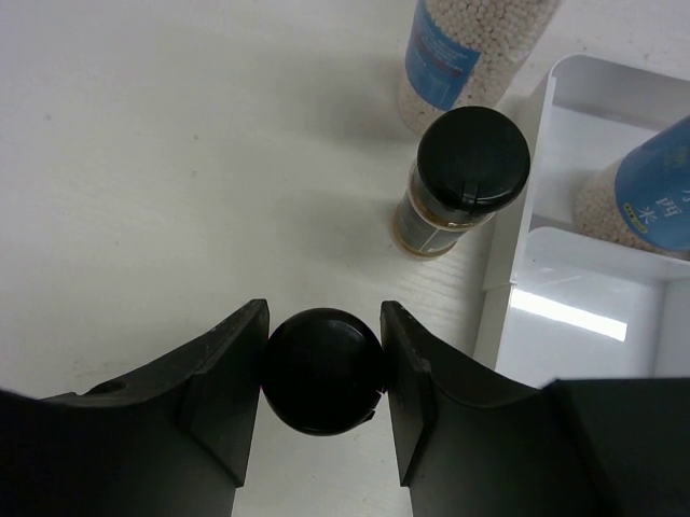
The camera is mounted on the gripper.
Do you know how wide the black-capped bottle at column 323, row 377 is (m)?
roughly 0.037 m

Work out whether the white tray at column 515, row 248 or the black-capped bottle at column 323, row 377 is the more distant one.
the white tray

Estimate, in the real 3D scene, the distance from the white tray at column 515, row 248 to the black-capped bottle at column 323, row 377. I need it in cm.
roughly 12.9 cm

